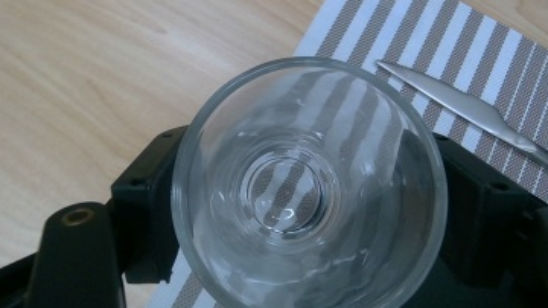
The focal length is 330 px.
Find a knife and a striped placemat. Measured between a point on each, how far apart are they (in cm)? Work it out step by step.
Knife: at (469, 107), depth ≈ 24.2 cm
Striped placemat: at (388, 19), depth ≈ 25.5 cm
Difference in the image plane ≈ 8.8 cm
Depth difference = 25.5 − 24.2 = 1.3 cm
Straight-line distance = √(difference in the image plane² + depth difference²) = √(8.8² + 1.3²) = 8.9 cm
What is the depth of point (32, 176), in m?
0.21
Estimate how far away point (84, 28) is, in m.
0.23
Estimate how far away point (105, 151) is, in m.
0.22
